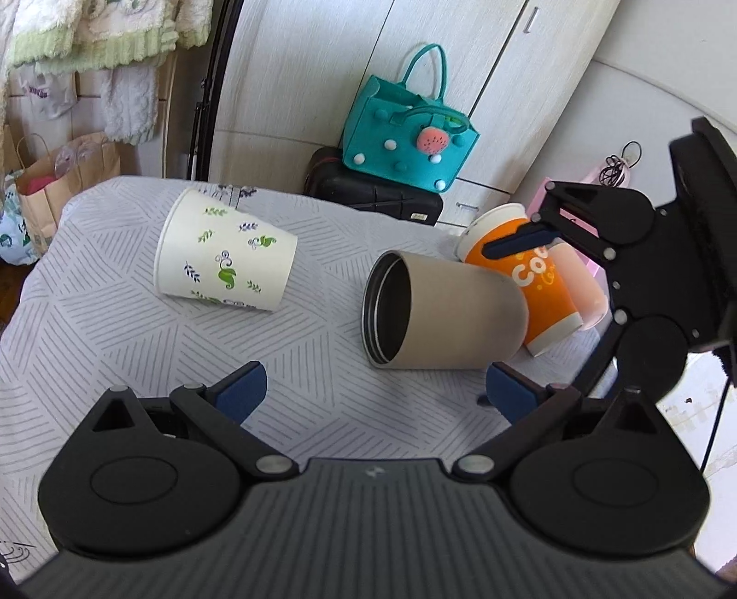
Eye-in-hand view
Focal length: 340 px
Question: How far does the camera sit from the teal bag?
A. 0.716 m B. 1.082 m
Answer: A.

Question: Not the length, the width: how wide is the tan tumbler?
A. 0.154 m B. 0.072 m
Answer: B.

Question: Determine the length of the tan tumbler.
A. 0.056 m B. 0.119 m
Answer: B.

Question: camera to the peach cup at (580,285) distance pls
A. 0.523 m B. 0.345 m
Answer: B.

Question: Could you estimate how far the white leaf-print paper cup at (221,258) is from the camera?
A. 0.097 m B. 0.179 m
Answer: B.

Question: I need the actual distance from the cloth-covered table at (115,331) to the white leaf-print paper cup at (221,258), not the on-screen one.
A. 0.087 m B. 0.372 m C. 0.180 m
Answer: A.

